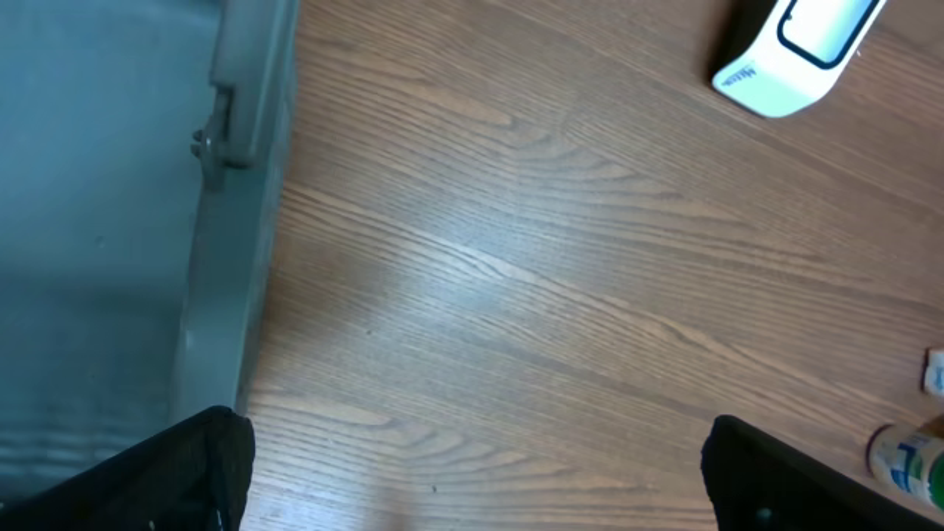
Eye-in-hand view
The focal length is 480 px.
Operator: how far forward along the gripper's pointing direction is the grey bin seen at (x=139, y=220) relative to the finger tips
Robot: 26.6 cm
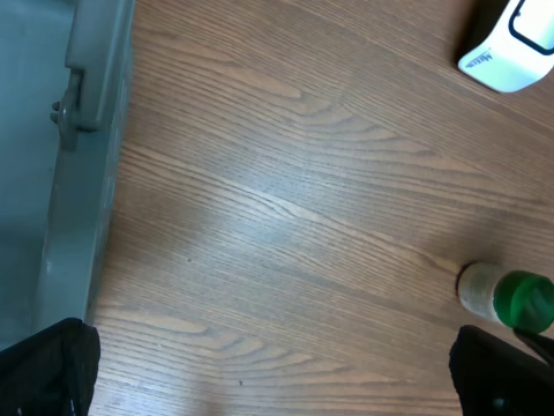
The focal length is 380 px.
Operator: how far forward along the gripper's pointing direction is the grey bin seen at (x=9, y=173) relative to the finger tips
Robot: 26.6 cm
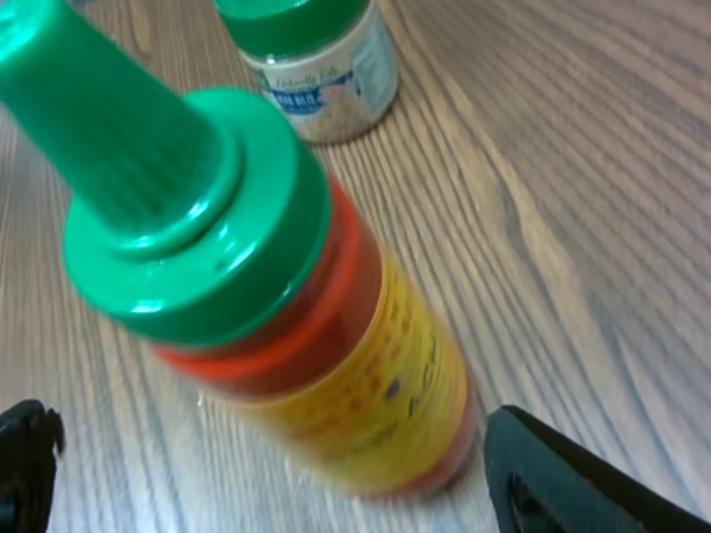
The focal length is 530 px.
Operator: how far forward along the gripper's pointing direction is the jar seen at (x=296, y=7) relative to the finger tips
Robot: 15.2 cm
